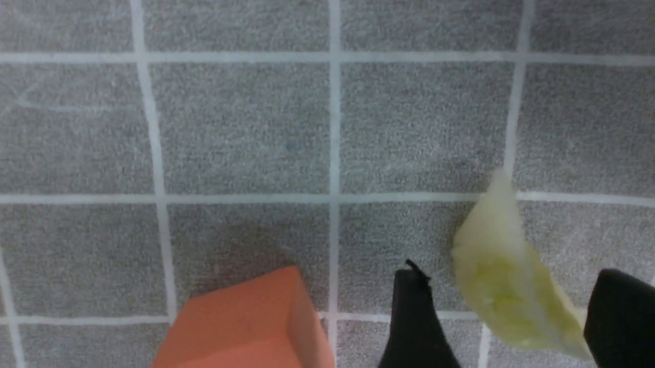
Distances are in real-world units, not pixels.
Measured point to point, point (3, 259) and point (580, 23) are 173 millimetres apart.
The distance between the camera and point (471, 168) comes out to 133 millimetres.
The depth of point (198, 72) is 122 millimetres.
From where the picture was taken, point (282, 62) is about 122 millimetres away.
Point (580, 23) is at a depth of 123 millimetres.
As far as I can tell, point (383, 37) is 122 millimetres from the camera.
A string stretched from point (383, 37) to point (282, 62) would measure 27 millimetres.
Seen from the camera, point (3, 259) lies at a depth of 133 millimetres.
